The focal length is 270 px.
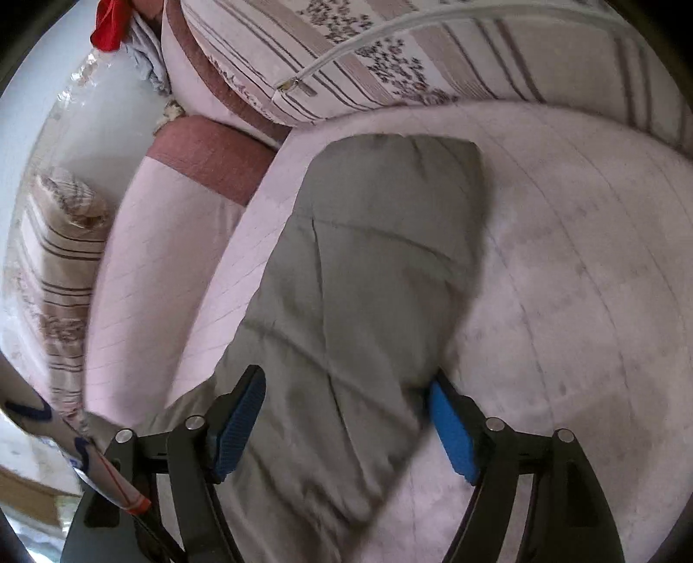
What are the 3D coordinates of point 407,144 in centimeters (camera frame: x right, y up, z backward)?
(3.3, 7.8, -11.5)

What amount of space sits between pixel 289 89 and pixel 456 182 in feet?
0.79

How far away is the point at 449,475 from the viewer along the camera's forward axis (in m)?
0.09

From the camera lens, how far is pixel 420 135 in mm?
115

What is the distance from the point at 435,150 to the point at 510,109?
0.08 meters

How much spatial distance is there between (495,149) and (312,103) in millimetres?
217

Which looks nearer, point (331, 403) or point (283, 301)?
point (331, 403)

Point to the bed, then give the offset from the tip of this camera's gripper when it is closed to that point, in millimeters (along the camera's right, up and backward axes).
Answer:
[562,281], offset (86, 43, 51)

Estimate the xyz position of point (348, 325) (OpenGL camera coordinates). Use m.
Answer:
(0.002, -0.012, -0.116)

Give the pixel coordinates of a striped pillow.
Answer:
[433, 56]

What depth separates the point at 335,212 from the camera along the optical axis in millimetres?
144

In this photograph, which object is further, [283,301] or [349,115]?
[349,115]

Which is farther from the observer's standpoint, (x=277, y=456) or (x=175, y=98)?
(x=175, y=98)

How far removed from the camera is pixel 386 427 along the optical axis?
0.309 feet

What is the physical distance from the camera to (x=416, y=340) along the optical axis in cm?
10.2

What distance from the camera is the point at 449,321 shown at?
0.338ft

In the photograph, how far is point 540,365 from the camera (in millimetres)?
78

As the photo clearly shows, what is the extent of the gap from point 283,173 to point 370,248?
244 millimetres

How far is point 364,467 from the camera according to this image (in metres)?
0.09
